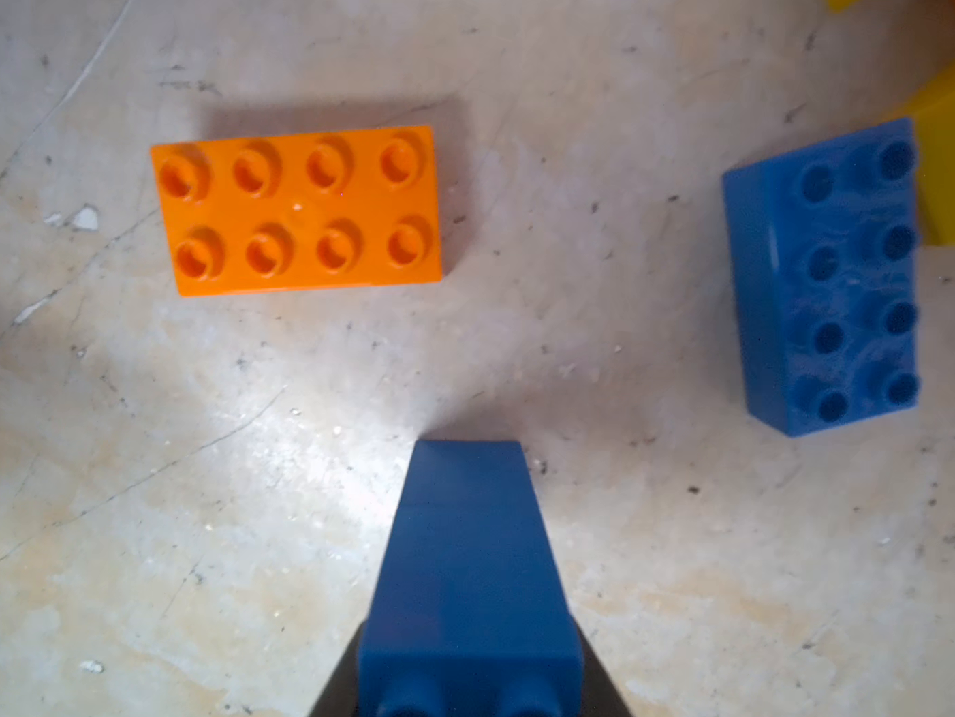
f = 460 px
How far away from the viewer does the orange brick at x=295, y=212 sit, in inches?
4.3 inches
